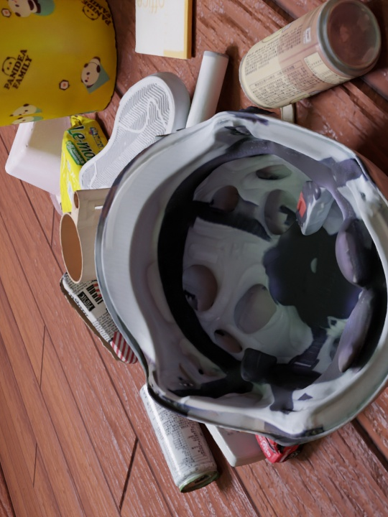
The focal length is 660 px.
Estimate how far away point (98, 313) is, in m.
0.881
